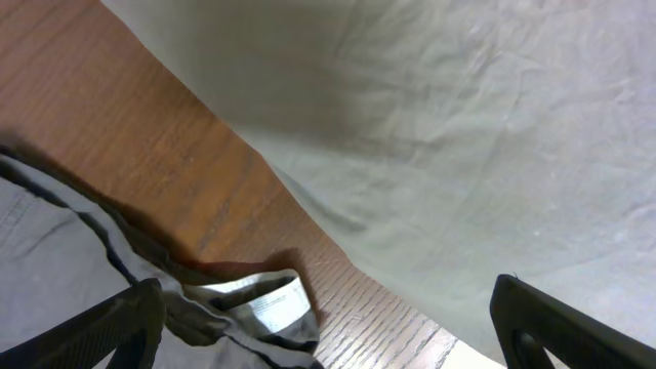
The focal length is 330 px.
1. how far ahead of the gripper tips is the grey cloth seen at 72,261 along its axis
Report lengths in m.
around 0.120 m
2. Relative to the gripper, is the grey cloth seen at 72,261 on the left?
yes
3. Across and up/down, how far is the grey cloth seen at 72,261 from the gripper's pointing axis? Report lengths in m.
0.184 m to the left; 0.080 m down
